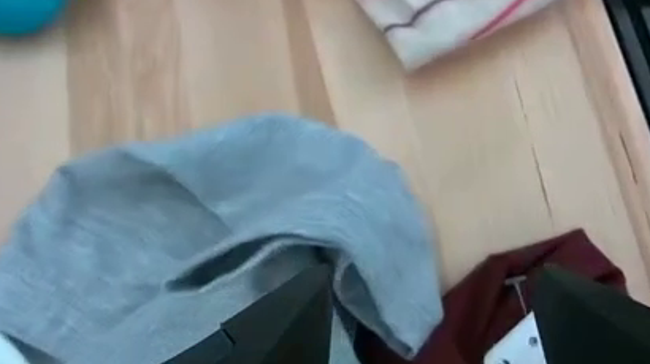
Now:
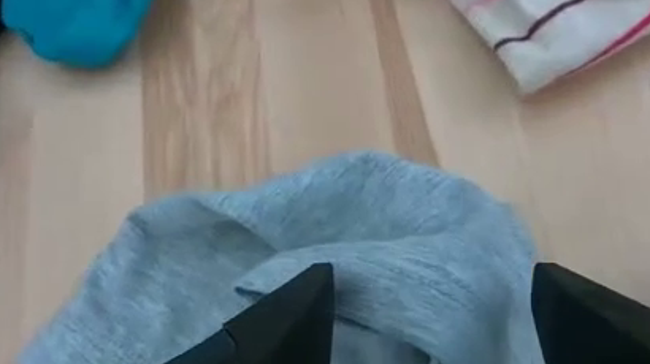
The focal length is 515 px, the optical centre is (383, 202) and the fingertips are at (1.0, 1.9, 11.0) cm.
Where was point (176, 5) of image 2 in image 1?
out of view
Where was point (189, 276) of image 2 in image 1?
[116, 222]
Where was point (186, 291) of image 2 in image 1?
[113, 237]
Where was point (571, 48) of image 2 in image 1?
[445, 34]
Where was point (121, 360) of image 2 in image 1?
[52, 295]
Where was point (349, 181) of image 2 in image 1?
[257, 138]
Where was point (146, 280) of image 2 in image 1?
[75, 227]
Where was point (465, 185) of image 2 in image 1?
[358, 144]
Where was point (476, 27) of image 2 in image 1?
[369, 14]
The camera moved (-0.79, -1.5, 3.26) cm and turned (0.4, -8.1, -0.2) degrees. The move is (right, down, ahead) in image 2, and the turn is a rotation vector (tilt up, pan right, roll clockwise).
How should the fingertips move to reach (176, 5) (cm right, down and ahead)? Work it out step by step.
Same point in image 1: out of view, so can't triangulate
Depth by eye ≈ 20.0 cm
Right of the camera = (x - centre x) · depth / focal length = (176 - 383) · 20.0 / 515 = -8.0 cm
Down from the camera = (y - centre y) · depth / focal length = (5 - 202) · 20.0 / 515 = -7.7 cm
Offset = (right, down, depth) - fingertips = (-8.0, -7.7, 20.0) - (1.0, 1.9, 11.0) = (-9.0, -9.6, 9.0) cm
Between the fingers? no
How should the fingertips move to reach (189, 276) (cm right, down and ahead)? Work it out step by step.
Same point in image 1: (116, 222)
Lens distortion: small
With the camera's turn undone = (116, 222) rotated by (-0.4, 8.1, 0.2) degrees = (202, 224)
Disparity in y = 224 - 276 = -52 px
Pixels from centre = 224 - 202 = 22 px
Depth = (focal length · move down - pixels from centre · move ahead) / disparity = (515 · (-1.5) - 22 · 3.26) / (-52) = (-772.5 - 71.72) / (-52) = -844.22 / (-52) = 16.2 cm
Right of the camera = (x - centre x) · depth / focal length = (189 - 383) · 16.2 / 515 = -6.1 cm
Down from the camera = (y - centre y) · depth / focal length = (276 - 202) · 16.2 / 515 = 2.3 cm
Offset = (right, down, depth) - fingertips = (-6.1, 2.3, 16.2) - (1.0, 1.9, 11.0) = (-7.1, 0.4, 5.2) cm
Between the fingers? no
